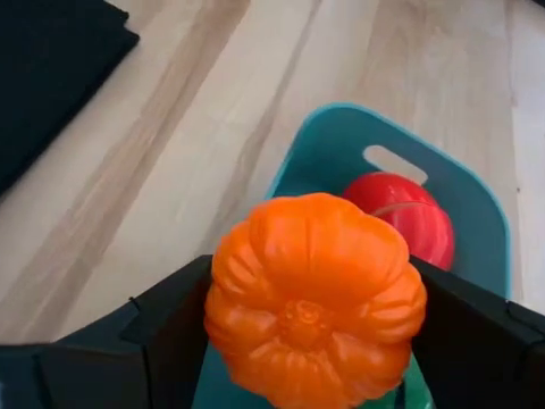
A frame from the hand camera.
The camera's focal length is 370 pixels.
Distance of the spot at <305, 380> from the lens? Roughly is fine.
78 mm.
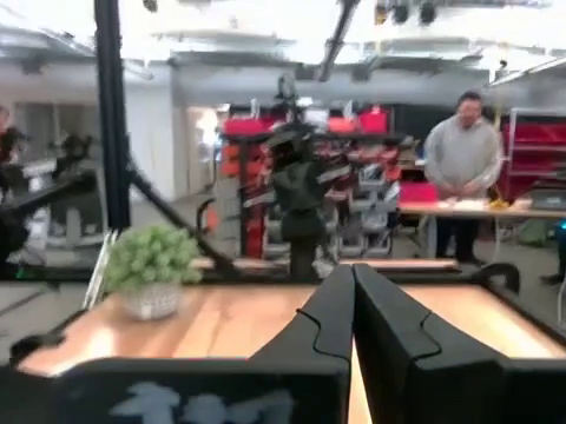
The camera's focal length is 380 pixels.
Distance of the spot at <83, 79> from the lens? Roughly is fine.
4963 mm.
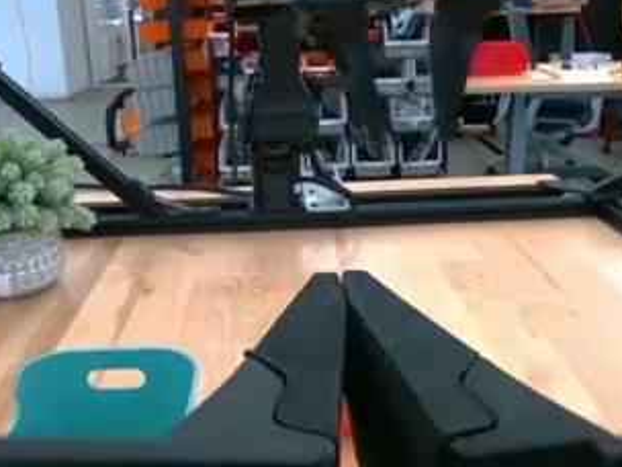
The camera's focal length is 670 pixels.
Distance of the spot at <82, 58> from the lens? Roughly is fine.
4977 mm.
